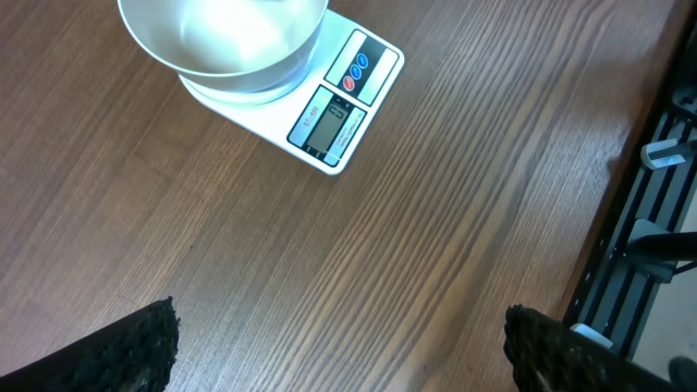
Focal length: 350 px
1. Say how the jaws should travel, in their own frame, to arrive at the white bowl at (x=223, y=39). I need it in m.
0.120 m left / 0.060 m up / 0.297 m forward
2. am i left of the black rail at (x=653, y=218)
Yes
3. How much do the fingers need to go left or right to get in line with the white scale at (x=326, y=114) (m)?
0.023 m left
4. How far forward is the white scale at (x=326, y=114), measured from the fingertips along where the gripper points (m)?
0.276 m
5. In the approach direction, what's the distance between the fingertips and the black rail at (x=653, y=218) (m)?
0.234 m
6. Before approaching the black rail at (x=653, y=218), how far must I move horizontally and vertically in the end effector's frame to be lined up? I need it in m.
0.304 m right / 0.100 m down
